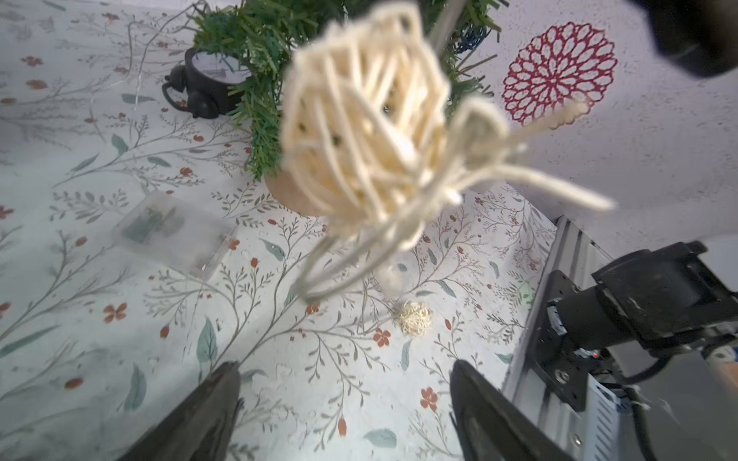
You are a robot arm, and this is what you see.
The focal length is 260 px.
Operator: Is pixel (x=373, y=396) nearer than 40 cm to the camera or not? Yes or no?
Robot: yes
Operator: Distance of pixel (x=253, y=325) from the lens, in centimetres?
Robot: 21.3
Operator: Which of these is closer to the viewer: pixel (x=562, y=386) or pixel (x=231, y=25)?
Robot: pixel (x=231, y=25)
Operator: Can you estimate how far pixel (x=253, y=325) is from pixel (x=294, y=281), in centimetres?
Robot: 5.1
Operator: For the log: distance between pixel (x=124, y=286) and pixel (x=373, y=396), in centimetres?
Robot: 21.2
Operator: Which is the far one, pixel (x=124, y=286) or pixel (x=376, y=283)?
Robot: pixel (x=376, y=283)
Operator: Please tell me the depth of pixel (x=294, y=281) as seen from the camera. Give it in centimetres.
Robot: 24.7
